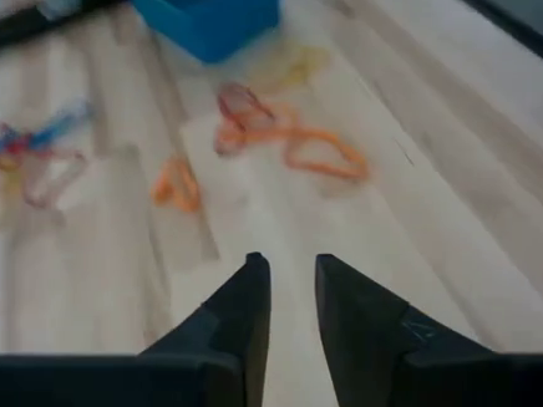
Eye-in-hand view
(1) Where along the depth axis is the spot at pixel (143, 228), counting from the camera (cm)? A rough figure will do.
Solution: Roughly 33 cm.
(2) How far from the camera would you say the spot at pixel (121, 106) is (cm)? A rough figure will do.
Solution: Roughly 42 cm.
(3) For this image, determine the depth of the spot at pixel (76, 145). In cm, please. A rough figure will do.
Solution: Roughly 40 cm.
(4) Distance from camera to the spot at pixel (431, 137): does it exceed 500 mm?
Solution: No.
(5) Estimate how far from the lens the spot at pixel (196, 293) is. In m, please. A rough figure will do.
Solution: Roughly 0.29 m.
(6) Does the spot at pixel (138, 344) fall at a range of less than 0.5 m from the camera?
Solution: Yes.
